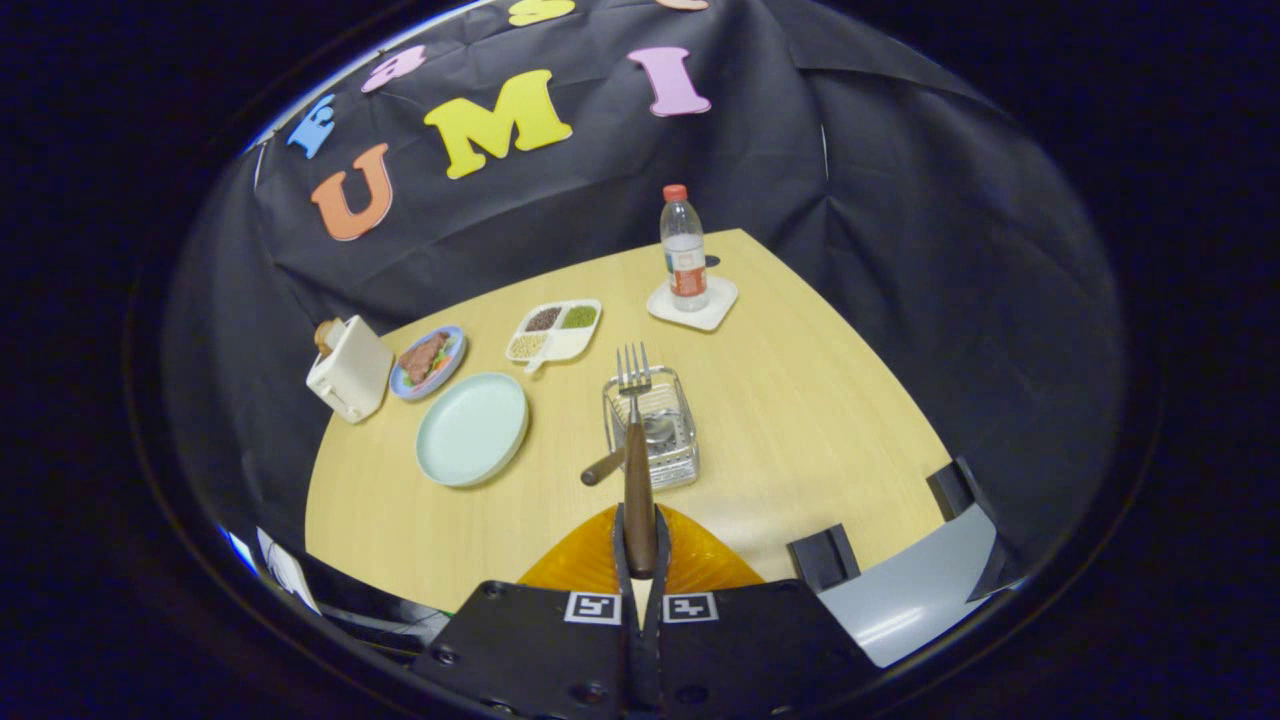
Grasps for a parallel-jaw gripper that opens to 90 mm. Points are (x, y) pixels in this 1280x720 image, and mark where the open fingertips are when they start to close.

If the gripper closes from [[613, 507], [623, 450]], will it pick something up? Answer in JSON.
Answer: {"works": false, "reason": "slips"}

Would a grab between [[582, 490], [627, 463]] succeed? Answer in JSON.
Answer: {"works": true}

